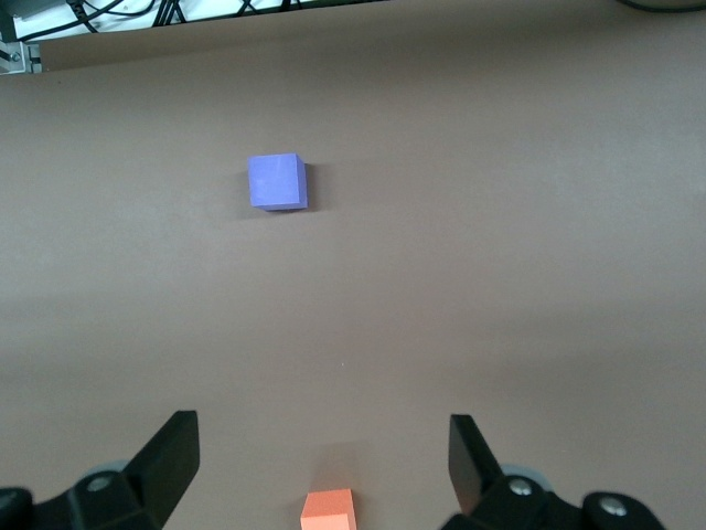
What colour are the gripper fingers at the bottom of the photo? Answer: Black
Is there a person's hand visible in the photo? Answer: No
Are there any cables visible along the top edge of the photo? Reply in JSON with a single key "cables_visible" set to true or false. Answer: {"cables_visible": true}
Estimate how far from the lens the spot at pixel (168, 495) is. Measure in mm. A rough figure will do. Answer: 125 mm
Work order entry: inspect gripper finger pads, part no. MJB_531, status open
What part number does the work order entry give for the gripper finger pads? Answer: MJB_531
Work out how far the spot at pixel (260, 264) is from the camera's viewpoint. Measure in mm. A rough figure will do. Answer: 581 mm
